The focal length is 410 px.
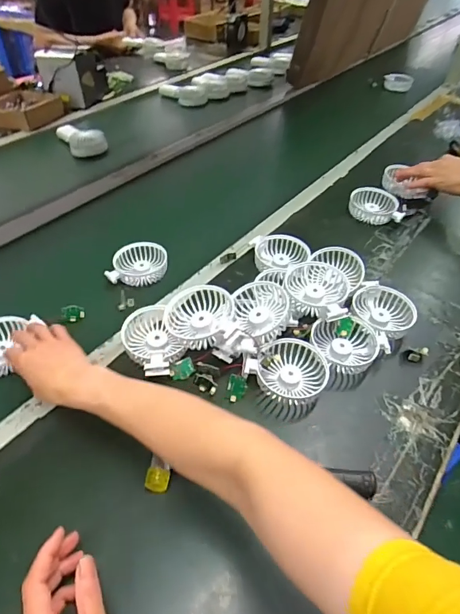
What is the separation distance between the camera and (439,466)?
0.462 m

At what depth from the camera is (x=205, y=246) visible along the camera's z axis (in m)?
0.738

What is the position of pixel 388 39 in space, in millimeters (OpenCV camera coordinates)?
(675, -1138, 1737)

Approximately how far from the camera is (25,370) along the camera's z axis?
467 millimetres

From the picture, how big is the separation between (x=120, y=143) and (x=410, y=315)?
854mm

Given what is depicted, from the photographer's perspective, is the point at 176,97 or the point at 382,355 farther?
the point at 176,97

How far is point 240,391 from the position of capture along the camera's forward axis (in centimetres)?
50.6

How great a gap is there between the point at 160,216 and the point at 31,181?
49.8 cm

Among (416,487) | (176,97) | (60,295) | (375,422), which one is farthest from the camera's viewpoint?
(176,97)

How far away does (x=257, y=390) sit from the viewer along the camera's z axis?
51.3 cm

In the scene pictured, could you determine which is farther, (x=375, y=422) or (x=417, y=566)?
(x=375, y=422)

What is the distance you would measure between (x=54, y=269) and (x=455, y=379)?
25.09 inches

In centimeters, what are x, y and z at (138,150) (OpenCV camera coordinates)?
(-24.2, -41.3, 107.9)

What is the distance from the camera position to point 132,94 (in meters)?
1.278

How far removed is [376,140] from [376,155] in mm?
101

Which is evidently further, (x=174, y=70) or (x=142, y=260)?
(x=174, y=70)

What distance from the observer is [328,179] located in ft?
2.977

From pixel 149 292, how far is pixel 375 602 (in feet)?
1.750

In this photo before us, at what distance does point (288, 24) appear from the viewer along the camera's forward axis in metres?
1.879

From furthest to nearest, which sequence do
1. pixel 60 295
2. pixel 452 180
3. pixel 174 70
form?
pixel 174 70
pixel 452 180
pixel 60 295

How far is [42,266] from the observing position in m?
0.705

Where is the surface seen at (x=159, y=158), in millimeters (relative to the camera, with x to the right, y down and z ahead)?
(-169, -356, 976)

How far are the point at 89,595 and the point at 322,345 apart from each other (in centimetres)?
38.3
